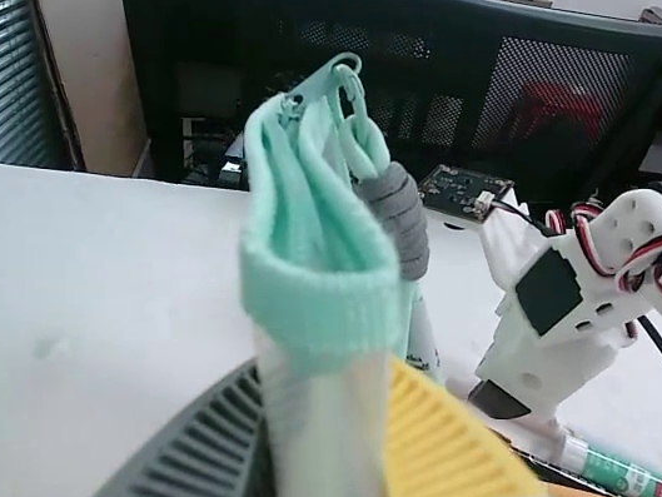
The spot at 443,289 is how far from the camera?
Approximately 0.506 m.

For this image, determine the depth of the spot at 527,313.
Approximately 0.264 m.

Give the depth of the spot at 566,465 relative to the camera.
Approximately 0.339 m.

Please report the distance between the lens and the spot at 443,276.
Approximately 0.522 m.

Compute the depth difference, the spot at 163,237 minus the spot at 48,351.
Approximately 0.111 m.

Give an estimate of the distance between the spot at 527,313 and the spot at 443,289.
Approximately 0.243 m.

